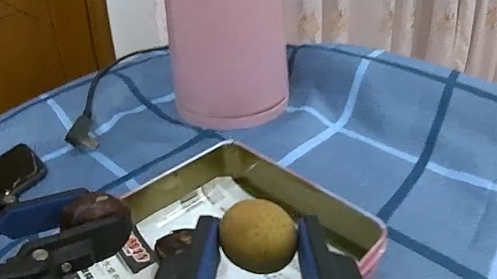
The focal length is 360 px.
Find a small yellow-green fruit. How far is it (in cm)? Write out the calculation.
Position in the image: (257, 231)
Opposite edges: (219, 236), (295, 236)
Span in pixels = 295 − 219 = 76 px
Real span ≈ 2.4 cm
Depth = focal length × real span ÷ span in pixels = 360 × 2.4 ÷ 76 = 11.4 cm
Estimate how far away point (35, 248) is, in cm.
12.2
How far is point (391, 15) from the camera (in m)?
1.15
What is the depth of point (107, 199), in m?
0.16
